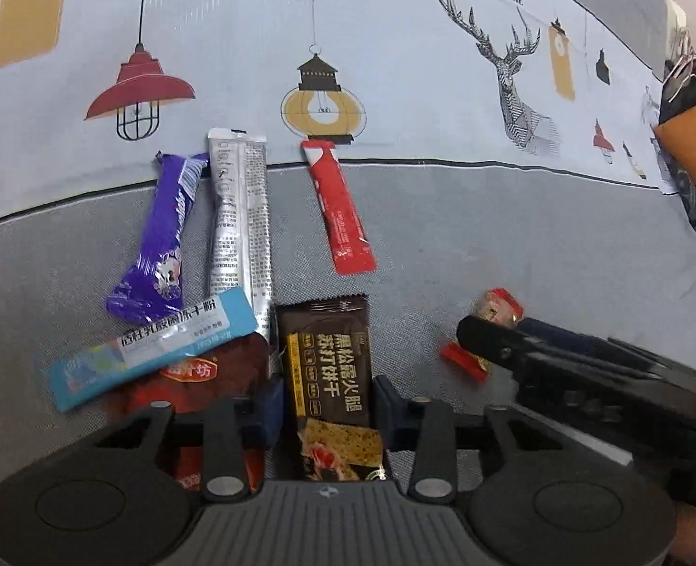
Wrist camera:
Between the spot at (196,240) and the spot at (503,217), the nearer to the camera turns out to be the spot at (196,240).
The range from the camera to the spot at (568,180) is 0.352 m.
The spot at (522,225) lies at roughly 0.274 m from the camera.
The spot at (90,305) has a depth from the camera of 0.147 m.
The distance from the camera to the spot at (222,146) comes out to 0.206 m.
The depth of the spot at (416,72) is 0.273 m.
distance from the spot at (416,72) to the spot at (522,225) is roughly 0.162 m
